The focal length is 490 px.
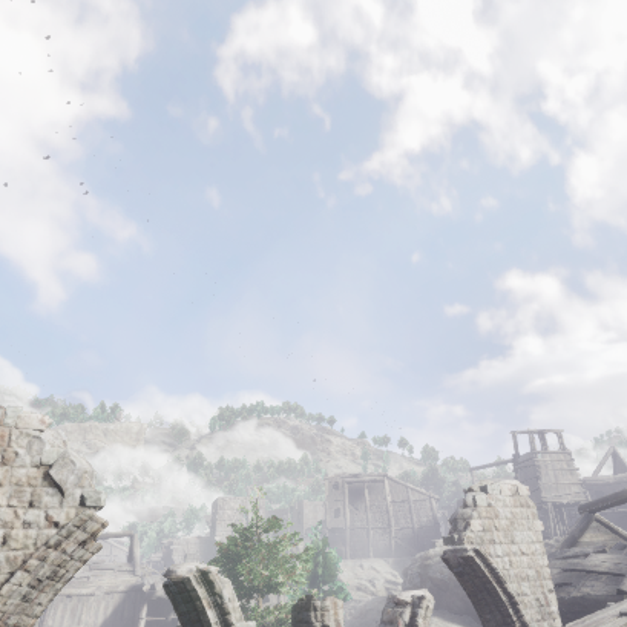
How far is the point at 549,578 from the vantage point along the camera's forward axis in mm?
12360

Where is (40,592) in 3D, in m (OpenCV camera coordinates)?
(-3.98, 4.14, 7.12)

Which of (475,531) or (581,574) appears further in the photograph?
(581,574)

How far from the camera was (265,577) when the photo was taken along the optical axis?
53.4 ft

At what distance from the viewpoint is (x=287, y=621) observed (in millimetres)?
15391

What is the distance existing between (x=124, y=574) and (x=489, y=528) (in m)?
28.7

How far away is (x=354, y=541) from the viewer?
5261 cm

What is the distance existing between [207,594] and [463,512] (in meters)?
6.94

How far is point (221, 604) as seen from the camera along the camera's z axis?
7.81 meters

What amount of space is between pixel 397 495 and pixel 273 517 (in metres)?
41.7

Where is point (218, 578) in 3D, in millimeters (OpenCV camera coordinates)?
(-1597, 4569, 8163)

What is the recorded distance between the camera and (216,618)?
7.75m

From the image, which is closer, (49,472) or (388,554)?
(49,472)

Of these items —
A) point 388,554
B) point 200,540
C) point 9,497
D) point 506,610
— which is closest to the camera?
point 9,497

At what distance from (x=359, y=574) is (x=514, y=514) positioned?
3770cm

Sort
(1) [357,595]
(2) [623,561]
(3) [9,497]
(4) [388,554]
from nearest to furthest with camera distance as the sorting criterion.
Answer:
1. (3) [9,497]
2. (2) [623,561]
3. (1) [357,595]
4. (4) [388,554]

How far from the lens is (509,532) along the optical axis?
1228cm

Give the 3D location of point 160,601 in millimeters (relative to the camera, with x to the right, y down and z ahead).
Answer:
(-9874, 18917, 31184)

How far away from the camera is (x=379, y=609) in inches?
1378

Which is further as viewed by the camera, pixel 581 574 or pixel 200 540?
pixel 200 540

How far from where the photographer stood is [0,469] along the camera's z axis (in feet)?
24.7

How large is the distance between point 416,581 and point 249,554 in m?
19.5

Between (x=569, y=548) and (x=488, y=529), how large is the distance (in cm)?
728
